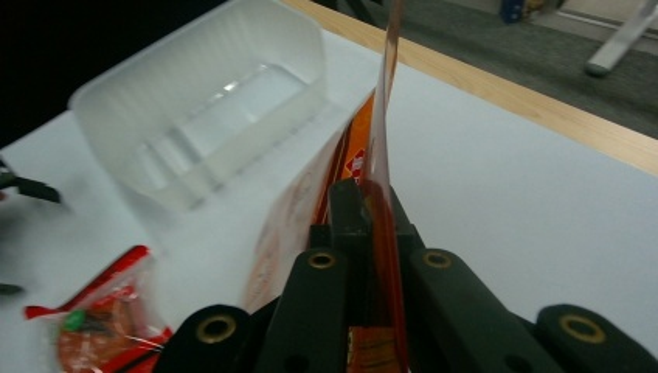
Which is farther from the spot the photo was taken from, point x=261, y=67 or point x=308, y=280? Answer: That would be point x=261, y=67.
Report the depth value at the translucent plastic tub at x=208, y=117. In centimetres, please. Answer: 41.6 centimeters or so.
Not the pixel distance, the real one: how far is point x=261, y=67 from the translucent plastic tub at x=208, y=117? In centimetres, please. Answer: 9.7 centimeters or so.
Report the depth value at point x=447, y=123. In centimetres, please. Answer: Depth: 35.0 centimeters.
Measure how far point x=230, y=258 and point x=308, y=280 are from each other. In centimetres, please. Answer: Around 26.4 centimeters.
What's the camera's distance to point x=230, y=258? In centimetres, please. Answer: Somewhere near 31.0 centimeters.
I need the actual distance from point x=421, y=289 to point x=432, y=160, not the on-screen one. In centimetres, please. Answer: Looks like 28.1 centimeters.
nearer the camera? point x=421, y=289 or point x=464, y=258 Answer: Closer: point x=421, y=289
